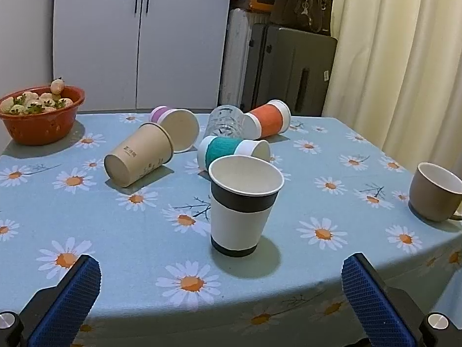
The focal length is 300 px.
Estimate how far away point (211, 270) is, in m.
0.297
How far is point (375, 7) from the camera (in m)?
1.099
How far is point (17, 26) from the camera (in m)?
0.933
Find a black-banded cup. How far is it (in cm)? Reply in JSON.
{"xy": [242, 222], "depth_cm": 28.9}
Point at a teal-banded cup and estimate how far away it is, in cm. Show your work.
Pixel: (215, 147)
Edge pixels: (197, 154), (268, 143)
Span in pixels = √((268 - 197)² + (154 - 143)²) = 72 px
True span ≈ 10.5 cm
Depth = focal length × true span / span in pixels = 300 × 10.5 / 72 = 43.8 cm
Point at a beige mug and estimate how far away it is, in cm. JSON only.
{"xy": [438, 191], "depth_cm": 37.9}
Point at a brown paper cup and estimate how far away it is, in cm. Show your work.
Pixel: (146, 149)
Edge pixels: (108, 174), (167, 134)
Span in pixels = √((167 - 108)² + (174 - 134)²) = 71 px
True span ≈ 10.2 cm
Depth = focal length × true span / span in pixels = 300 × 10.2 / 71 = 43.1 cm
